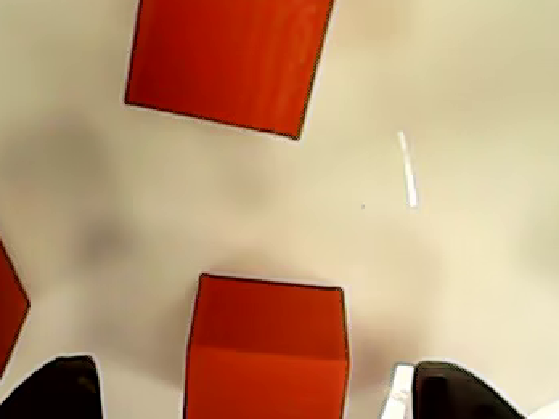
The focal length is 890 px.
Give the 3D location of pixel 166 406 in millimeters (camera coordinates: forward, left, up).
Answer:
(147, 19, -34)

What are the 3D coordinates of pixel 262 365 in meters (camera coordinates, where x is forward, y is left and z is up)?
(0.110, 0.002, -0.020)

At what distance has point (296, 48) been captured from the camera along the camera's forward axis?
0.318ft

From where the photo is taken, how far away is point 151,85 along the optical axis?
0.100 metres

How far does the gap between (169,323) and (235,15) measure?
0.202ft

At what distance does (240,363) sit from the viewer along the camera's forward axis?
0.111 m

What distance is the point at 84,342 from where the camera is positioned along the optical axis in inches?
5.62

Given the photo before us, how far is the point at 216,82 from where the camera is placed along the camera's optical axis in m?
0.099

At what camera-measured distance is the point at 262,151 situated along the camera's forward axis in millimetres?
129

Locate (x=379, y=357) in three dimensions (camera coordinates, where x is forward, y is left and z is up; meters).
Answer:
(0.141, -0.016, -0.024)

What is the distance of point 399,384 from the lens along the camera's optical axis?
0.467ft

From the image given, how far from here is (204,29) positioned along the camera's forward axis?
0.097 meters

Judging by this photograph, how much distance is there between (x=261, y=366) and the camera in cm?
11.0
